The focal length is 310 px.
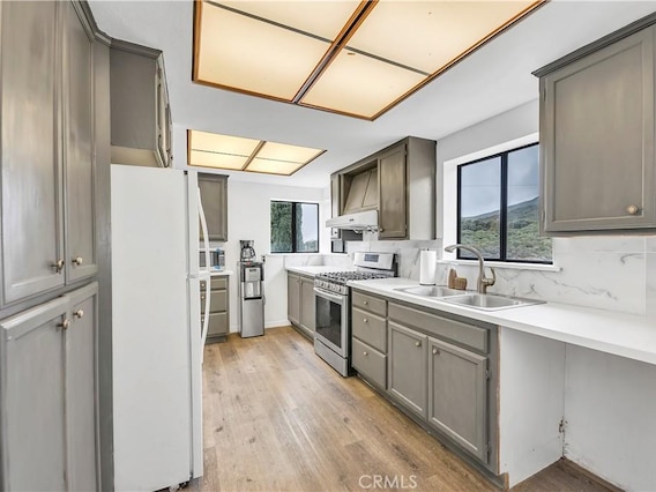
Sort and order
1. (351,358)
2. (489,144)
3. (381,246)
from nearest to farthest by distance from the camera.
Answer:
(489,144) → (351,358) → (381,246)

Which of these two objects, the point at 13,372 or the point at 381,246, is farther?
the point at 381,246

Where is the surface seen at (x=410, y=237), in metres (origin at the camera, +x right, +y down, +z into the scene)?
(0.79, -0.08, 2.93)

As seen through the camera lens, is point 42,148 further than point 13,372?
Yes

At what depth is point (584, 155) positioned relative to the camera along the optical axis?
156 cm

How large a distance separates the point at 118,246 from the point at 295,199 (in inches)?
154

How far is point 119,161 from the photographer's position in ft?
6.28

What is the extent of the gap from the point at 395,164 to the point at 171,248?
7.35ft

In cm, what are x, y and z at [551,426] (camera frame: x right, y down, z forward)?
(135, 109, 184)

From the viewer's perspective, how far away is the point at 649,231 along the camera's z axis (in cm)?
135

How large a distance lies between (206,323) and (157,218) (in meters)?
0.66

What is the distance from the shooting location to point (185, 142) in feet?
10.1

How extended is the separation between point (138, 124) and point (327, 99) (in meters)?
1.20

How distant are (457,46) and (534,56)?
1.39 feet

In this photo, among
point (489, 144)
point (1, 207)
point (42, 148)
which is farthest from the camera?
point (489, 144)

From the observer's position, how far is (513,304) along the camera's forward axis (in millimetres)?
2013

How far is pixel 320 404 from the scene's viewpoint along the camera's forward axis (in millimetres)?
2604

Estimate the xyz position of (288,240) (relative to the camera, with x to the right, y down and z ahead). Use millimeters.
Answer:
(-678, -92, 5386)

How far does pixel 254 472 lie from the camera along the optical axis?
1.84 m

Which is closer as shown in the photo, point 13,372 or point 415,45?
point 13,372

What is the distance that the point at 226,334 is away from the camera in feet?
14.4

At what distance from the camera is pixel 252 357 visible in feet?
12.2

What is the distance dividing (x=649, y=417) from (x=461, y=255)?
5.21 feet
